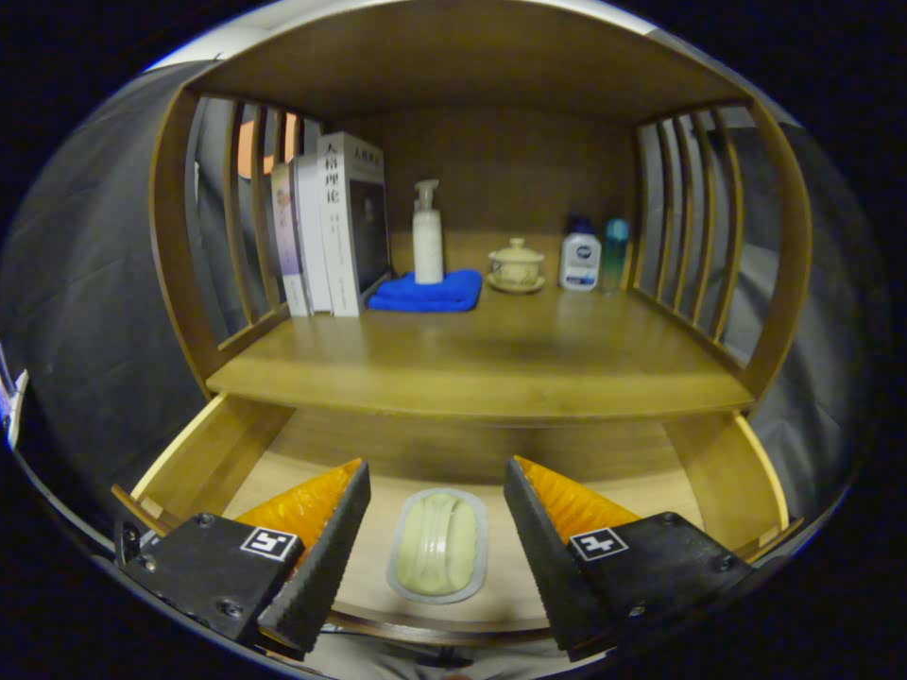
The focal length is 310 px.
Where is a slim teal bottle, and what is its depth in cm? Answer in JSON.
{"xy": [618, 228], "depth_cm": 37.3}
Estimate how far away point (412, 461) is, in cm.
30.0
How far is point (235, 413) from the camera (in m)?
0.253
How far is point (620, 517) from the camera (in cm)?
7.7
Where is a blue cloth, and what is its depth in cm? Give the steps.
Position in the image: (403, 296)
Edge pixels: (374, 293), (479, 289)
Apparent size = √((479 - 374)² + (293 - 289)²) = 105 px
True size ≈ 14.0 cm
Depth = focal length × true size / apparent size = 310 × 14.0 / 105 = 41.3 cm
